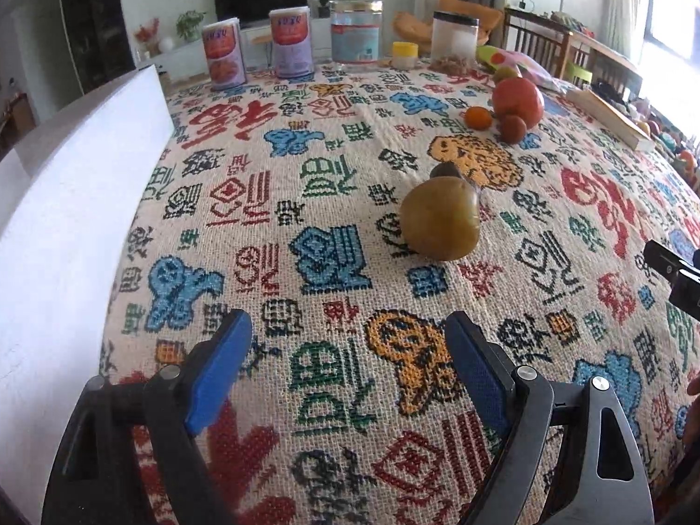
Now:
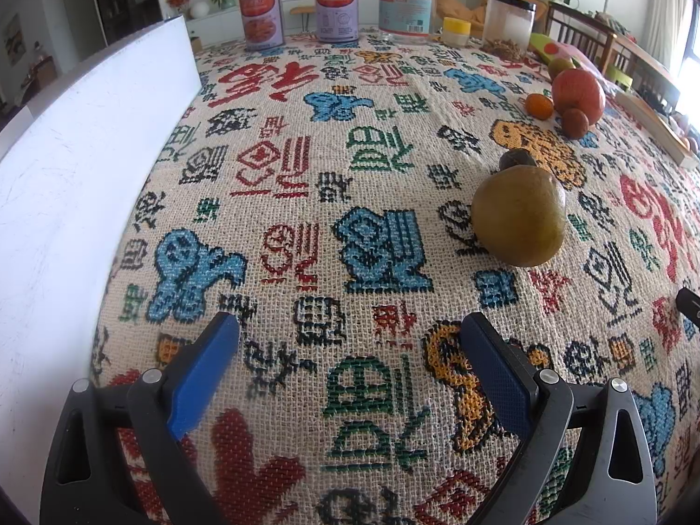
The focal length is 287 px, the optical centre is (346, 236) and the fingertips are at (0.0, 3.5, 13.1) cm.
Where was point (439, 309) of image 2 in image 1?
[377, 301]
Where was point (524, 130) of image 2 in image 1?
[462, 143]
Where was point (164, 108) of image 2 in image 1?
[144, 152]
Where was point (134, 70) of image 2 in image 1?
[116, 122]
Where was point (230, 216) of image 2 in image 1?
[208, 243]
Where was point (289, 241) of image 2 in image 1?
[256, 258]
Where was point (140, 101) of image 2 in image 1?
[123, 148]
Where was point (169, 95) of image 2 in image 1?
[146, 141]
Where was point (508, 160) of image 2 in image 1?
[435, 173]
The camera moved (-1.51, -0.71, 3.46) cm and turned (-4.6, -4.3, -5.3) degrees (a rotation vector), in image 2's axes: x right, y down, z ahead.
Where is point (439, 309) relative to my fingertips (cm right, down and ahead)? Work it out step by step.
Same point in image 1: (377, 301)
Lens distortion: too large to triangulate
Depth by eye ≈ 11.7 cm
Right of the camera ≈ 4.0 cm
Down from the camera ≈ 3.2 cm
Offset = (right, down, depth) - fingertips = (4.0, 3.2, 11.7) - (0.0, 3.5, 13.1) = (4.0, -0.3, -1.4) cm
Between the fingers? maybe
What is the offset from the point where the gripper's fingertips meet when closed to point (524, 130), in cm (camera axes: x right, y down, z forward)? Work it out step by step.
Same point in image 1: (462, 143)
Lens distortion: too large to triangulate
Depth by eye ≈ 20.7 cm
Right of the camera ≈ 15.8 cm
Down from the camera ≈ -9.4 cm
Offset = (right, down, depth) - fingertips = (15.8, -9.4, 20.7) - (0.0, 3.5, 13.1) = (15.8, -12.9, 7.6) cm
Between the fingers? no
